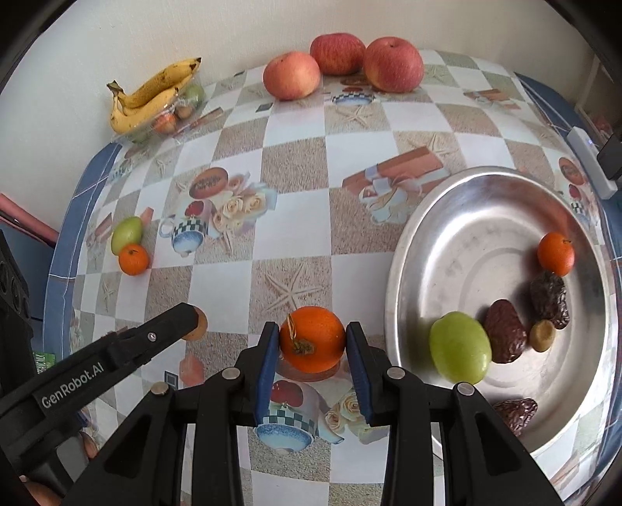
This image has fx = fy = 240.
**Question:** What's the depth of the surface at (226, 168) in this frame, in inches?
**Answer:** ~9.0 inches

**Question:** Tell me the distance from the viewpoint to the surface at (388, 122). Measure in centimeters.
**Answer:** ~19.8 centimeters

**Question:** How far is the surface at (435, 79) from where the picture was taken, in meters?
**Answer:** ~0.219 meters

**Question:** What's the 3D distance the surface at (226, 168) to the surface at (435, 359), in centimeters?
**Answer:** ~25.4 centimeters

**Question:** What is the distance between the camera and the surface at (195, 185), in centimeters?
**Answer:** ~23.5 centimeters

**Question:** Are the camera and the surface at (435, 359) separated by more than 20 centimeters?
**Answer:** no

